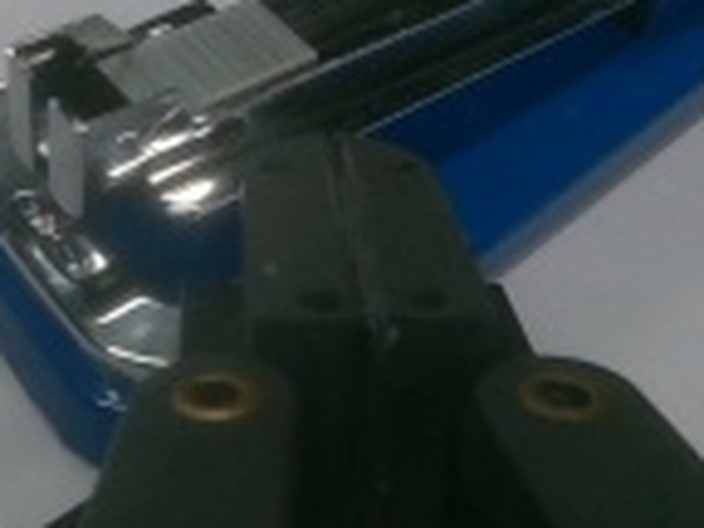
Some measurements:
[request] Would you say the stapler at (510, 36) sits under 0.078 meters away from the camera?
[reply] No.
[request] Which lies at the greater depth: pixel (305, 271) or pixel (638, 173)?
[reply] Pixel (638, 173) is more distant.
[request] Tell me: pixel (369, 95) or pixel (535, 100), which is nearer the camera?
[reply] It looks like pixel (369, 95) is nearer.
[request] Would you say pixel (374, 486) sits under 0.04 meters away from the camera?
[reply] No.
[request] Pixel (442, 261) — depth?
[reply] About 0.086 meters from the camera.
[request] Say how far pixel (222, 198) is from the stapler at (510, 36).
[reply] roughly 0.059 meters
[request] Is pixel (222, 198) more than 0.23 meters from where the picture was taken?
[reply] No.
